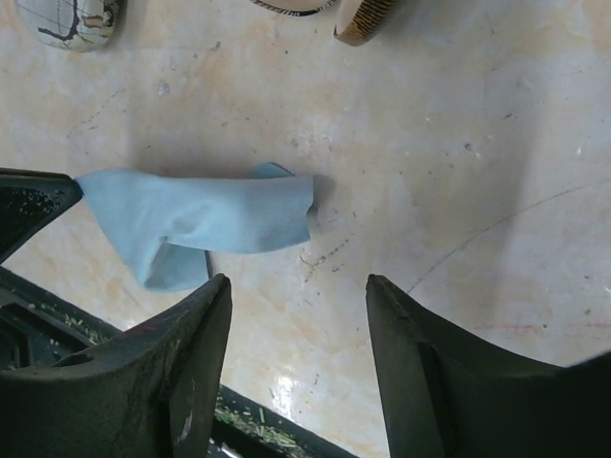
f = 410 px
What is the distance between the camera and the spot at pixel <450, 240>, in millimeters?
159 mm.
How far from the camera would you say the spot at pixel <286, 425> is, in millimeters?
244 mm.
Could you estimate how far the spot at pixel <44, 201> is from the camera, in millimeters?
202 mm.
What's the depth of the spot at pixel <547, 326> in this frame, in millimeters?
147 mm.
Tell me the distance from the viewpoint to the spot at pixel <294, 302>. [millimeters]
204 mm.
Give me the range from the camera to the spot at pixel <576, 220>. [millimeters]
137 mm.
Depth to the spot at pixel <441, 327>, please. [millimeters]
94 mm.
